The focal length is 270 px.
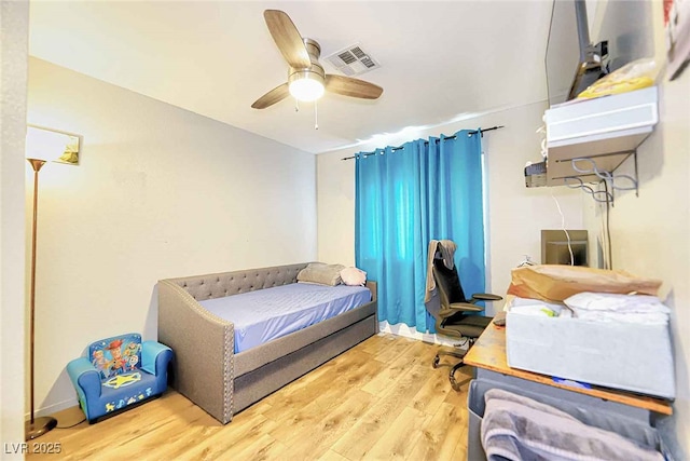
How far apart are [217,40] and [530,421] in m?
2.39

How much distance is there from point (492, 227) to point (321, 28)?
7.92 feet

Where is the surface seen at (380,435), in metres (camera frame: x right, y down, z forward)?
(0.22, 1.31, 1.73)

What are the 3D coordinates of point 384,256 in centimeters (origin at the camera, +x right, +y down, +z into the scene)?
(50, 33, 347)

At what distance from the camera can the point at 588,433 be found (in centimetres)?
71

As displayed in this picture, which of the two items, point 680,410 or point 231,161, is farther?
point 231,161

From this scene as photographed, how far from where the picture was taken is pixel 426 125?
3.17m

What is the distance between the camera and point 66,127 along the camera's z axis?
202 centimetres

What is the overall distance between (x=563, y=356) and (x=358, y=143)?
336cm

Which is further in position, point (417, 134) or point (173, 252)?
point (417, 134)

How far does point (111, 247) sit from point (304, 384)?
1958 mm

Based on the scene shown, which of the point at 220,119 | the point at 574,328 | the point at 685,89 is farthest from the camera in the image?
the point at 220,119

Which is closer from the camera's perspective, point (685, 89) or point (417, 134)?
point (685, 89)

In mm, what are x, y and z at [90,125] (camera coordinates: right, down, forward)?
(-1998, -820, 2125)

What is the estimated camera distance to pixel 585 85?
1.02 metres

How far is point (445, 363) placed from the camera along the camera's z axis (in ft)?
8.79

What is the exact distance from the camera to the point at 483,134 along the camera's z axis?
2926 mm

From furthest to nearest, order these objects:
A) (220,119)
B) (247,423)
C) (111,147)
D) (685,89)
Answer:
(220,119), (111,147), (247,423), (685,89)

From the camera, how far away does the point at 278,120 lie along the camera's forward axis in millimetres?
2959

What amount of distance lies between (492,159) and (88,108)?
12.0 feet

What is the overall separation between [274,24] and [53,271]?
7.42 ft

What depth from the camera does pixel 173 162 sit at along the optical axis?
2.62m

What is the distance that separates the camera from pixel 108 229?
2.20 m
